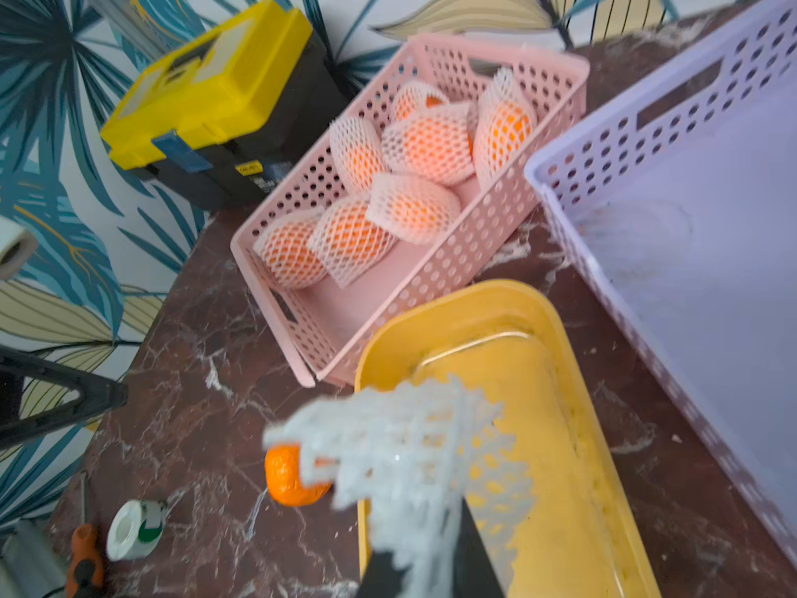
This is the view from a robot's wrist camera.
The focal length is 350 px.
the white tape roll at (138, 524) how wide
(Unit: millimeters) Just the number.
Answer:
59
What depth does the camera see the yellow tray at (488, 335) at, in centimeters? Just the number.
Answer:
31.6
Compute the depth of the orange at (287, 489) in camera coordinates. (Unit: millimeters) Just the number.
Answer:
292
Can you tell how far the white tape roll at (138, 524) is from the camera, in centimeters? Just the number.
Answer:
38.5
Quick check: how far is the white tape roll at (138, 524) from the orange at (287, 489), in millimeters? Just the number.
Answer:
236
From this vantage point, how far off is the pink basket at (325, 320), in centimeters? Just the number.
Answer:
41.9
